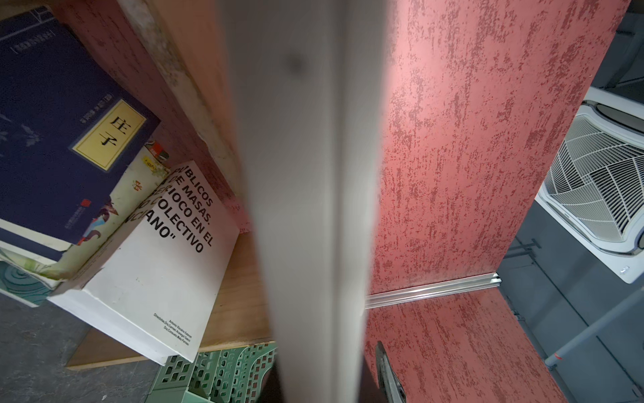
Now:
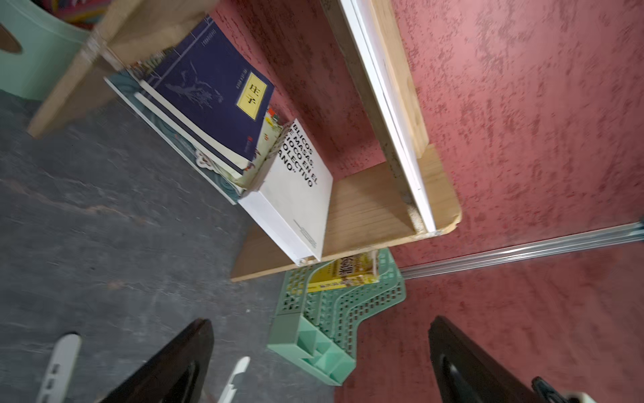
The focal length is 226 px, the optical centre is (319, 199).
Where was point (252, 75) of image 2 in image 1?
[121, 103]
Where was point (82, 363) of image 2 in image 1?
out of view
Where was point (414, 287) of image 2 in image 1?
hidden
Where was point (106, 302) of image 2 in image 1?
out of view
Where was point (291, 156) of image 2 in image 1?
[171, 215]
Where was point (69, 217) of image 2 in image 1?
out of view
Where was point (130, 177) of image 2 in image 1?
out of view
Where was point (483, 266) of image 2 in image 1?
[388, 304]
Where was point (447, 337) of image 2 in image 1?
on the gripper
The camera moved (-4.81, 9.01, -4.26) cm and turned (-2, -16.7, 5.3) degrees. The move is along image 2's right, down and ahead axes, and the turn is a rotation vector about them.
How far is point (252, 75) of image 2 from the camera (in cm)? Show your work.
In image 1: (121, 103)
Lens distortion: small, but non-square pixels can throw off triangulation
Depth ≈ 37.3 cm
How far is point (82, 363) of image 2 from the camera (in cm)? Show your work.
In image 1: out of view, so can't triangulate
Depth ≈ 29.2 cm
